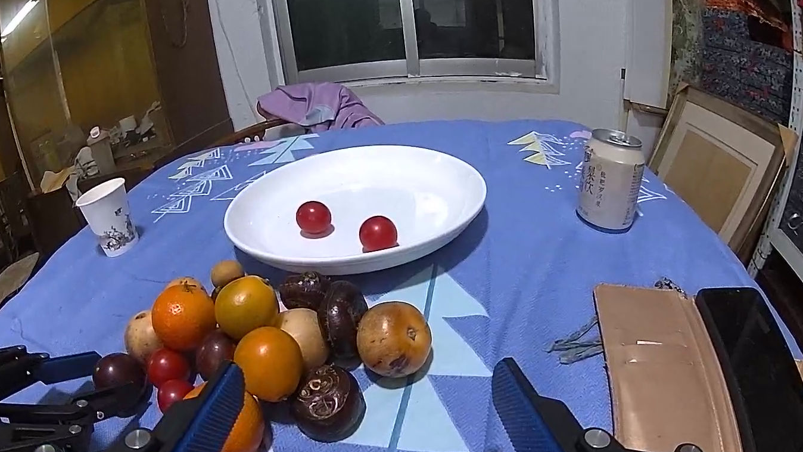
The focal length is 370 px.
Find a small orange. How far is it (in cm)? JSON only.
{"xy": [270, 361], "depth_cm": 17.3}
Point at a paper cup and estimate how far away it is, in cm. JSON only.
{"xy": [104, 205], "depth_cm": 34.8}
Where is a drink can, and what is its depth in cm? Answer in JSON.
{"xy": [613, 161], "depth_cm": 26.8}
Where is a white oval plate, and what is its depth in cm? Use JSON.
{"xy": [432, 194], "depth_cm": 38.1}
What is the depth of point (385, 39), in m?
1.315
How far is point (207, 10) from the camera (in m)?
1.141
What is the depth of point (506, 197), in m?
0.381
